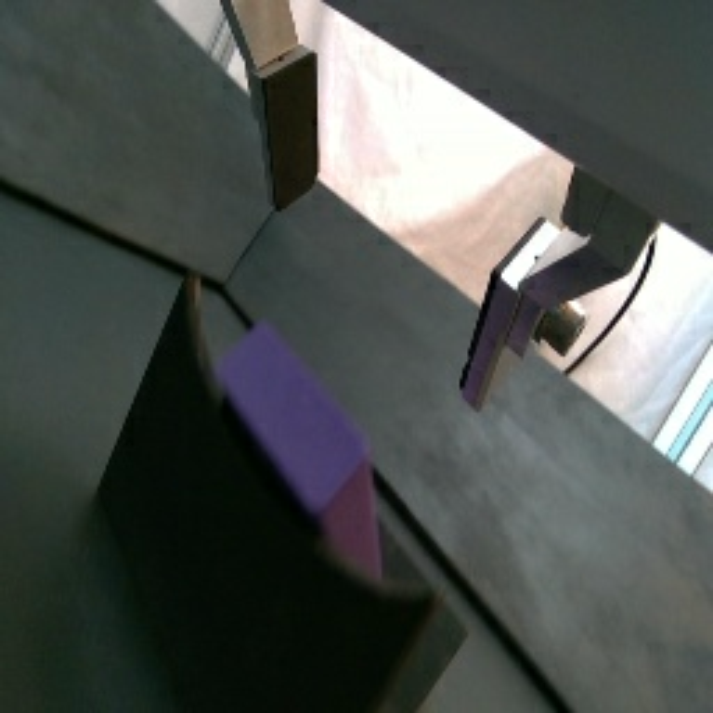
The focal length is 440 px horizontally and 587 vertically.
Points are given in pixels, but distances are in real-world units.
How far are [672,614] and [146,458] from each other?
0.345 metres

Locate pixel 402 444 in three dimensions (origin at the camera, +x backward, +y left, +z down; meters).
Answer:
(-0.372, -0.046, 0.054)

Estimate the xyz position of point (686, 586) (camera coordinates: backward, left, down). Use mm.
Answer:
(-309, -242, 121)

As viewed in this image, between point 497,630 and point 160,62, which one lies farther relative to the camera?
point 160,62

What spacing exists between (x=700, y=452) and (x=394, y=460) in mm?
293

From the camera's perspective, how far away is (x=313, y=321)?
1.491 ft

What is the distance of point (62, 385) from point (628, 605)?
0.364 metres

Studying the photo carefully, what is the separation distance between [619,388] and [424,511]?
0.284 metres

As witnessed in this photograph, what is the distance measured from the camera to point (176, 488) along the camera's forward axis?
0.484 ft

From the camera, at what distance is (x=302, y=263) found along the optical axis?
0.508m

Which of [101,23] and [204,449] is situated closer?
[204,449]

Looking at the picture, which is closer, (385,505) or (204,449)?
(204,449)

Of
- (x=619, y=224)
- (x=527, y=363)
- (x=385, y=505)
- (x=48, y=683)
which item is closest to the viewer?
(x=619, y=224)

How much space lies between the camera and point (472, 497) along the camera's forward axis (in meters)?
0.346

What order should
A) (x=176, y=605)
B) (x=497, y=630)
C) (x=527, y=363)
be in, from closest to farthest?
(x=176, y=605) < (x=497, y=630) < (x=527, y=363)

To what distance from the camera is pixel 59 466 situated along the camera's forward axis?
168 millimetres

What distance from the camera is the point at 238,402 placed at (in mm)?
131

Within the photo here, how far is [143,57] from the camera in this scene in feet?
1.387

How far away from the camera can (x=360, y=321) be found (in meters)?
0.453

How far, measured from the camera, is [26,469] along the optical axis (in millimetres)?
157

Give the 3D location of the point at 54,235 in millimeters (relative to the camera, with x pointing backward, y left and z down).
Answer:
(-323, 220, -70)

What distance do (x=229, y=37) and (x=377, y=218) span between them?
0.504 meters

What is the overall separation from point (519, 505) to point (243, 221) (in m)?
0.381
